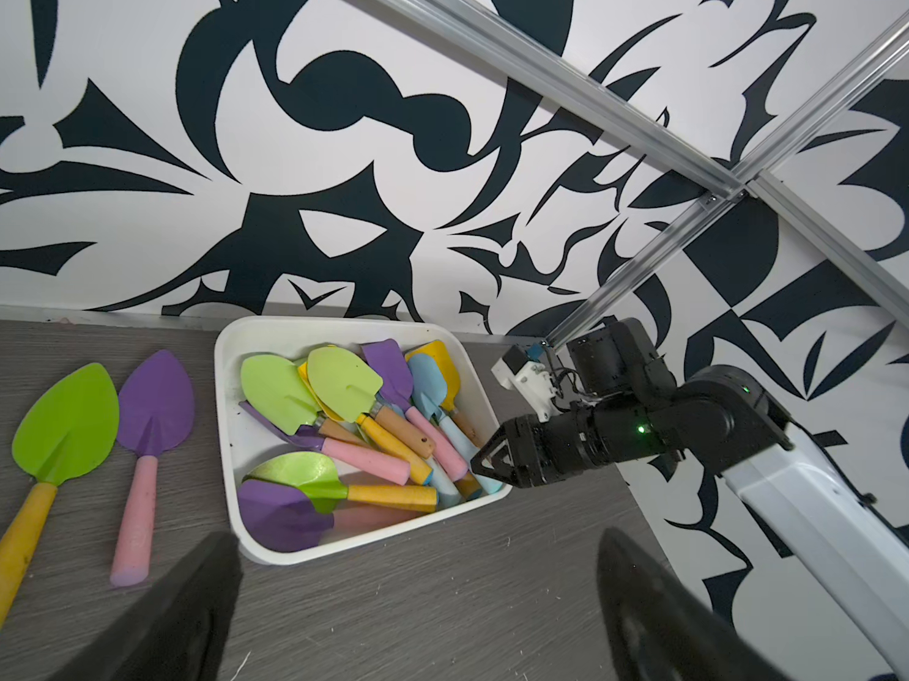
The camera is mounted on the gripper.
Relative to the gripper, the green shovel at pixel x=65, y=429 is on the left.
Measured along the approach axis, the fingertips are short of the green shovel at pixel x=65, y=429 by 23 centimeters.
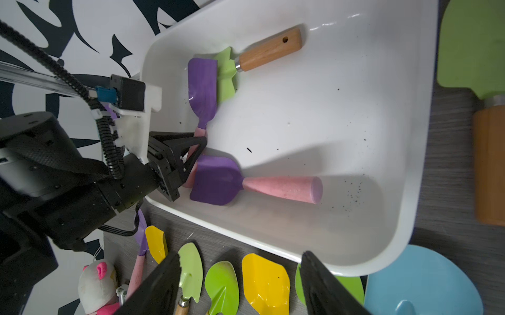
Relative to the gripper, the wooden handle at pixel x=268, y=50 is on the right.
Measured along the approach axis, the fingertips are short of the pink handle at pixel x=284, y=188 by 11 centimeters.
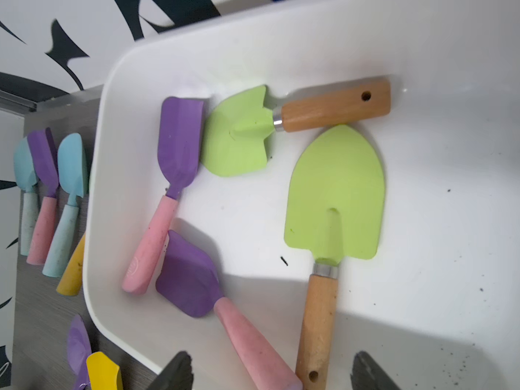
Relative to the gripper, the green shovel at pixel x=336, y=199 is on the right.
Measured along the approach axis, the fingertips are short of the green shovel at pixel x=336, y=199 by 12 centimeters.
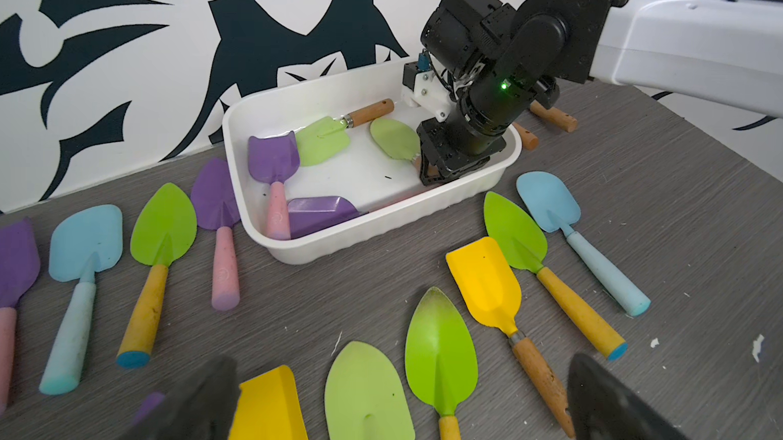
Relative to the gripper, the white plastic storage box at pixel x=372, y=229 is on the left.
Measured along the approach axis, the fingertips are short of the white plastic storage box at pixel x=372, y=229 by 26 centimeters.
